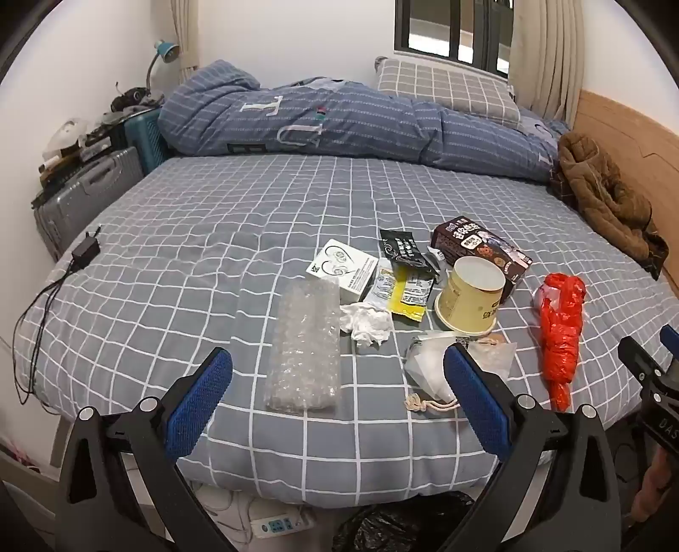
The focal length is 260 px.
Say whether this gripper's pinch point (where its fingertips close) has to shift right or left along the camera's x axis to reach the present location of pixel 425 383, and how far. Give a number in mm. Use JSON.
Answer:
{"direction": "right", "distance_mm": 81}

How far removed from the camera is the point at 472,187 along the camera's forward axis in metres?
0.691

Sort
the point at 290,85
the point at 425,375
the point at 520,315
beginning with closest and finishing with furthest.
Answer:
the point at 425,375 → the point at 520,315 → the point at 290,85

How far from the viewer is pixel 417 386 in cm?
23.4

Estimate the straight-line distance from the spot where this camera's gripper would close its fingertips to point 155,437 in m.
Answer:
0.096

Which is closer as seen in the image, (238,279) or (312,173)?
(238,279)

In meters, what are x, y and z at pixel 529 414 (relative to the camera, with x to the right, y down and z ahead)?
(0.058, 0.040, 0.054)

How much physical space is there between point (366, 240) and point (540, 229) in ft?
1.578

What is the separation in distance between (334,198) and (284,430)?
468 mm

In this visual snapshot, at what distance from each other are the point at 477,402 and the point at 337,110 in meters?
0.860

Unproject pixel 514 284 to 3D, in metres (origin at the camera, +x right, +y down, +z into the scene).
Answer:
(0.238, 0.007, 0.293)

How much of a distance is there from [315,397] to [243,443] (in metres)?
0.082

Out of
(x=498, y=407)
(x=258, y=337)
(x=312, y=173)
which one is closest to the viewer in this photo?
(x=498, y=407)

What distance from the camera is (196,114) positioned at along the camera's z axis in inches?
29.01

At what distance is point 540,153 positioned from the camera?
72.2cm

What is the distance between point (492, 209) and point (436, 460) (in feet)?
1.997

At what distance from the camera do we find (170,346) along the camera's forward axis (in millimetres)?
256

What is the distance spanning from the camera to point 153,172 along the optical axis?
2.474ft

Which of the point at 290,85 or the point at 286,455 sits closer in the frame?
the point at 286,455

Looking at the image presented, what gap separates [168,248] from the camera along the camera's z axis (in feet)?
1.293

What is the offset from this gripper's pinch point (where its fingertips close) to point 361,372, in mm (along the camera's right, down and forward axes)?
(25, 58, 118)

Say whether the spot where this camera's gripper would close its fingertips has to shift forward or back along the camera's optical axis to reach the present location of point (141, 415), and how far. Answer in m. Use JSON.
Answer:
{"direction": "back", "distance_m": 0.077}

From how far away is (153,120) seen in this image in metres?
0.716

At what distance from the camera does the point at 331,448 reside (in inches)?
7.66

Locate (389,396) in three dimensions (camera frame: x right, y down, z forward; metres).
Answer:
(0.050, 0.111, 0.227)

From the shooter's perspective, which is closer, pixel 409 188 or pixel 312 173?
pixel 409 188

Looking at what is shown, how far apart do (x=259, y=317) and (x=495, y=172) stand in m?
0.947
